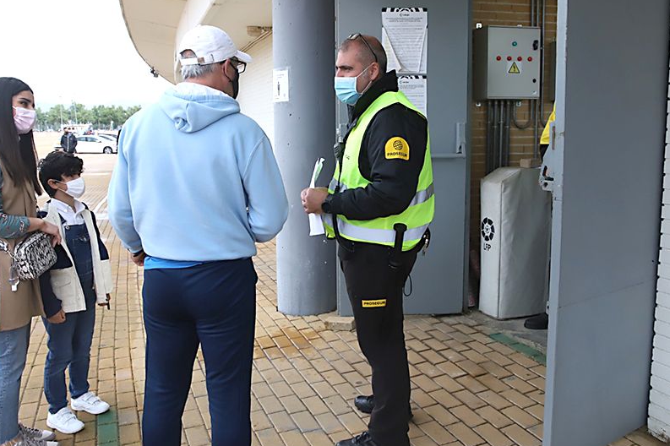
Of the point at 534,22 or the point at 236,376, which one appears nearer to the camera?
the point at 236,376

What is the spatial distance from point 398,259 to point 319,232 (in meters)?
0.45

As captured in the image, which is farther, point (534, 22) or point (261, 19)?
point (261, 19)

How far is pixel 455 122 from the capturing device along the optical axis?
4747 millimetres

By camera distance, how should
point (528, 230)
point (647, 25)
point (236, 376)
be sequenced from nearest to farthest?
1. point (236, 376)
2. point (647, 25)
3. point (528, 230)

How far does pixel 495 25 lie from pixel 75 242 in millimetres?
3699

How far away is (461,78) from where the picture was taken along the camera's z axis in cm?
472

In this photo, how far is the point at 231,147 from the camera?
2.12m

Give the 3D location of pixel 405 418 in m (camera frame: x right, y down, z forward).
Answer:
(0.34, 0.94, 2.96)

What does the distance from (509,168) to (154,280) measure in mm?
3499

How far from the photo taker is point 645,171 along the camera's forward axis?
281 centimetres

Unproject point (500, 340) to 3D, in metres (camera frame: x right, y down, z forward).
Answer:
(1.21, 0.86, 4.49)

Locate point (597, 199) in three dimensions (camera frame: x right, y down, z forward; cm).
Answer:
(113, -10, 265)

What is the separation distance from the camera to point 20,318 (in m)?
2.74

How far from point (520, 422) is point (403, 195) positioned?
5.03 ft

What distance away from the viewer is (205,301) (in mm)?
2143

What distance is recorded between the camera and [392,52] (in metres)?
4.62

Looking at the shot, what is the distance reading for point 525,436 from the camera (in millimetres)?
3150

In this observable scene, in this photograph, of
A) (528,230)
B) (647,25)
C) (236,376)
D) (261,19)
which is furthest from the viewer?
(261,19)

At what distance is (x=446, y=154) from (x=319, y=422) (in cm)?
237

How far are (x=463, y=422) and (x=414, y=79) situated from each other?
8.39 ft

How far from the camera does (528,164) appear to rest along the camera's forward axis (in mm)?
4853

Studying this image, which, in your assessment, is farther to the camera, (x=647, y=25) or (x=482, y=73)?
(x=482, y=73)
